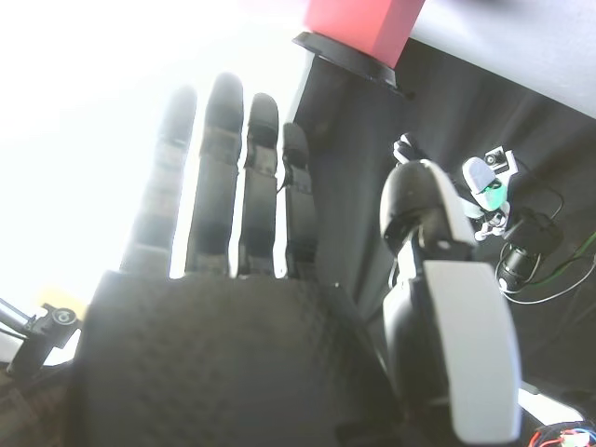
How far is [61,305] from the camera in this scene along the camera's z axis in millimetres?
291

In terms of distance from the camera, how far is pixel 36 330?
285 millimetres

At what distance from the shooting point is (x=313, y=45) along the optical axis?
14.23 inches

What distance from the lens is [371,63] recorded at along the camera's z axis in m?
0.35

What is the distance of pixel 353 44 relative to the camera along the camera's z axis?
13.79 inches
